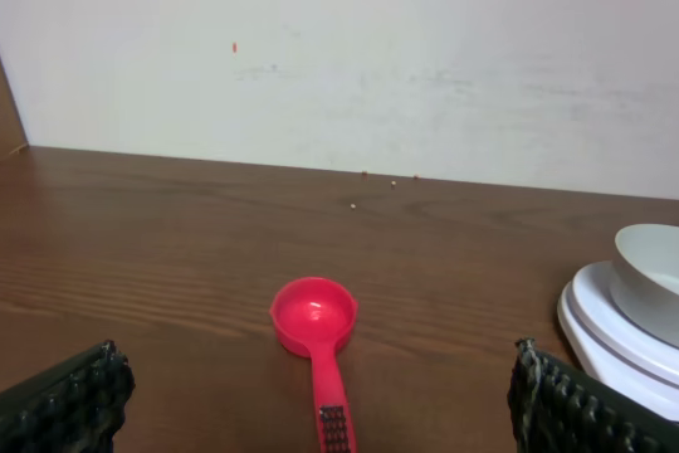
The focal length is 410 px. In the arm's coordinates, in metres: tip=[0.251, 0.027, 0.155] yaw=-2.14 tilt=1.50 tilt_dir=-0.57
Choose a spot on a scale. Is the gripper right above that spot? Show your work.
Scale: at (668, 378)
Spot straight below the gripper: below the picture
Gap right in the picture ~ 0.238 m
Gap up in the picture ~ 0.120 m
Picture right, in the arm's axes = (cos(yaw), sin(yaw)) = (cos(-2.14), sin(-2.14)) = (-0.539, -0.842)
Picture up, in the arm's axes = (-sin(yaw), cos(yaw)) = (0.842, -0.539)
Move = gap right * picture right + gap up * picture up = 0.238 * (-0.539, -0.842) + 0.120 * (0.842, -0.539) = (-0.027, -0.265) m
Goal = tip + move = (0.251, 0.027) + (-0.027, -0.265) = (0.224, -0.238) m
Distance to move = sqrt((-0.027)**2 + (-0.265)**2) = 0.266 m
Lined up (within 0.02 m)? 0.266 >= 0.02, so no
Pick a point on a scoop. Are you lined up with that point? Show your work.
Scoop: at (313, 308)
Spot straight below the gripper: below the picture
Gap right in the picture ~ -0.002 m
Gap up in the picture ~ 0.186 m
Picture right, in the arm's axes = (cos(yaw), sin(yaw)) = (cos(-2.14), sin(-2.14)) = (-0.539, -0.842)
Picture up, in the arm's axes = (-sin(yaw), cos(yaw)) = (0.842, -0.539)
Move = gap right * picture right + gap up * picture up = -0.002 * (-0.539, -0.842) + 0.186 * (0.842, -0.539) = (0.158, -0.099) m
Goal = tip + move = (0.251, 0.027) + (0.158, -0.099) = (0.409, -0.072) m
Distance to move = sqrt(0.158**2 + (-0.099)**2) = 0.186 m
Lined up (within 0.02 m)? 0.186 >= 0.02, so no
